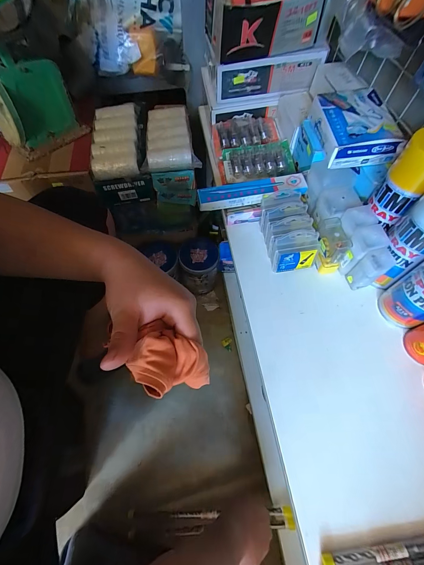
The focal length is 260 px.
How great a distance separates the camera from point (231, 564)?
0.374m

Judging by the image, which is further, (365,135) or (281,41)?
(281,41)

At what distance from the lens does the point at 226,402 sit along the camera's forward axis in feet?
2.345

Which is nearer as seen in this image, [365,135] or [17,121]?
[365,135]

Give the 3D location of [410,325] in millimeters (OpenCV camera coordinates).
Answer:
(295, 63, 414)

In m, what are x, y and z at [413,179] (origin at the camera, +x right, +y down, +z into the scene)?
(0.258, -0.134, 0.346)

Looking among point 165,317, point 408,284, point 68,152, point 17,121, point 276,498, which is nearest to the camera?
point 165,317

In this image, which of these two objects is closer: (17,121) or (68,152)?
(17,121)

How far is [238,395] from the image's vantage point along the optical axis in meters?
0.721

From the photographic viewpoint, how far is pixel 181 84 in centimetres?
65.6

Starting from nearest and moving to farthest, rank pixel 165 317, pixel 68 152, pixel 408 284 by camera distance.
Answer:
pixel 165 317
pixel 408 284
pixel 68 152

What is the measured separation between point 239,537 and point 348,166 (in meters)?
0.604

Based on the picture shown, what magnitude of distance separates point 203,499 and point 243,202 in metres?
0.661

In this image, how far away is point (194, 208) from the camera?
0.646 meters

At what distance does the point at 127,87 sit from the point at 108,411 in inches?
33.39

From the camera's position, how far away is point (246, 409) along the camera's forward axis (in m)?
0.708

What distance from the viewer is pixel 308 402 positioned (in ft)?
1.435

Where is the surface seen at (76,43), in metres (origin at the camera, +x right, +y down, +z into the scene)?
(-0.315, -0.556, 0.558)

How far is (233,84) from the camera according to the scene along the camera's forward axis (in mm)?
532

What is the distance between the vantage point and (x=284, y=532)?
0.550 metres

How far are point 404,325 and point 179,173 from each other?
19.16 inches

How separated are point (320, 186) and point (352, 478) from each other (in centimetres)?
43.6

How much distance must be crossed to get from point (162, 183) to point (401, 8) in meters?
0.440
